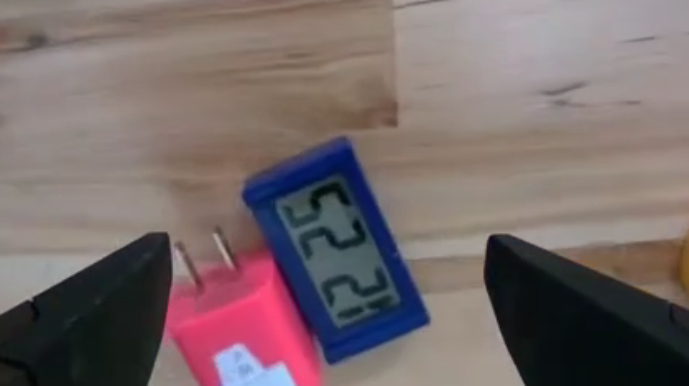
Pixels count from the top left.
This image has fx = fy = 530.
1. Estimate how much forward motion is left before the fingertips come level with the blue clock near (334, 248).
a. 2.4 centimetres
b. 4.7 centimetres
b
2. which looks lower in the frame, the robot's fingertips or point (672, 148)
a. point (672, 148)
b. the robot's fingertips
b
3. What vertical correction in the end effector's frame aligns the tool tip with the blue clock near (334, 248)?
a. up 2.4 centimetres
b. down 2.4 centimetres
b
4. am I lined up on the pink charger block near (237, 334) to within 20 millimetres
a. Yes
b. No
b
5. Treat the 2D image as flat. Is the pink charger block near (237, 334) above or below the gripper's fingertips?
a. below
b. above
a
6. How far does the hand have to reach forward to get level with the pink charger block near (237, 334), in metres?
0.023 metres
